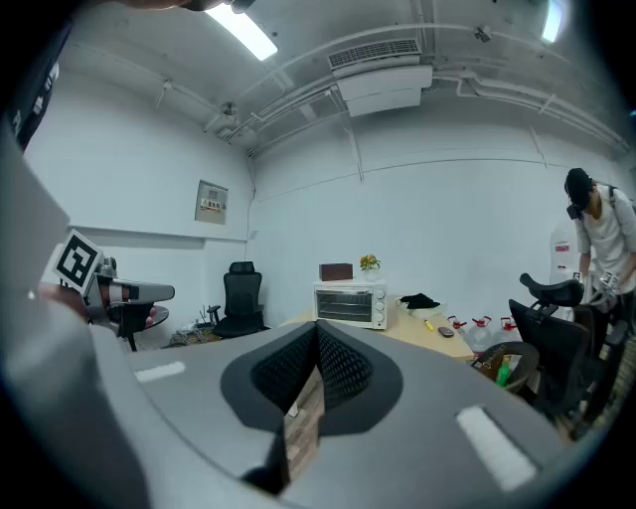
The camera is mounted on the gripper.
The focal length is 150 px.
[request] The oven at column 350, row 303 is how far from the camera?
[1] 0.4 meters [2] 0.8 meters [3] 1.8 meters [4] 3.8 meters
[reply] [2]
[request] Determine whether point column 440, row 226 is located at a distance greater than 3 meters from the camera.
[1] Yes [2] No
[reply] [2]
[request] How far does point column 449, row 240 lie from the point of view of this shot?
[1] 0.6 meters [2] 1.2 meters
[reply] [2]
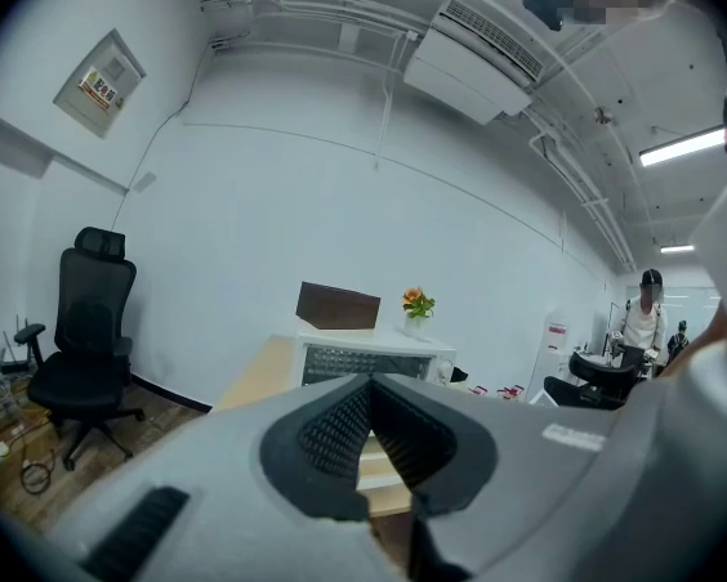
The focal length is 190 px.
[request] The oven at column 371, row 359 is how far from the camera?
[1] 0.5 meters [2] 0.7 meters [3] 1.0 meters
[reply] [2]
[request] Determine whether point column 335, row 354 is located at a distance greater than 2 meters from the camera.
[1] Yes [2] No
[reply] [2]
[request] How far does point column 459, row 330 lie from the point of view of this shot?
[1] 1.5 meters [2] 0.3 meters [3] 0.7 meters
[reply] [1]
